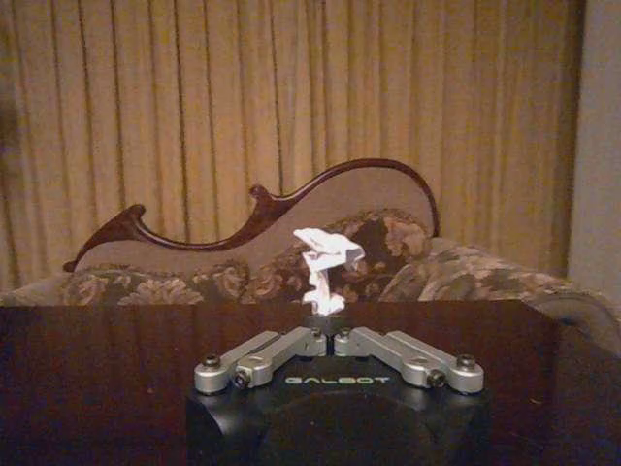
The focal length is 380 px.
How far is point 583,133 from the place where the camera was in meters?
1.773

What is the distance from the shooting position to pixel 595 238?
1709 mm

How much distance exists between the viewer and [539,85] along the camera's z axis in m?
2.161

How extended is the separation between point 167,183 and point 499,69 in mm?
2023

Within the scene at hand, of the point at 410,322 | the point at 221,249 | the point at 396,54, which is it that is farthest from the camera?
the point at 396,54

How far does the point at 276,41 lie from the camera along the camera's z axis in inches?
82.87

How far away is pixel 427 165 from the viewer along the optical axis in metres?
2.217

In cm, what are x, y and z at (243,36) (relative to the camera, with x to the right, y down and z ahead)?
(-35.1, -111.4, 210.0)

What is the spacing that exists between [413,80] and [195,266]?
62.41 inches

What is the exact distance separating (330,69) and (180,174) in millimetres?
1045

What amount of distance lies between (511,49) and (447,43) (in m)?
0.369

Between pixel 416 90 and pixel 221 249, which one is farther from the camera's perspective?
pixel 416 90

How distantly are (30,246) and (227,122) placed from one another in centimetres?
139.2

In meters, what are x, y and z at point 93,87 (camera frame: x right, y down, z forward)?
(-1.207, -0.842, 2.134)

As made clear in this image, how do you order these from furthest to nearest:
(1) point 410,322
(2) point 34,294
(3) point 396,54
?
(3) point 396,54 > (2) point 34,294 > (1) point 410,322

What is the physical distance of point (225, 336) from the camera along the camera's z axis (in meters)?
0.438

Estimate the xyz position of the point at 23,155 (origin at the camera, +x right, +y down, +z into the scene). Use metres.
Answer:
(-1.636, -0.465, 2.175)

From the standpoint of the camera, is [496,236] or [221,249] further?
[496,236]

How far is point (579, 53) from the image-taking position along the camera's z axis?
2117 millimetres

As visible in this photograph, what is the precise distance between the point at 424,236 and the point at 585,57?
1226 mm

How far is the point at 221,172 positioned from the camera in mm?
2217

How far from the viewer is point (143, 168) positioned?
220.3cm
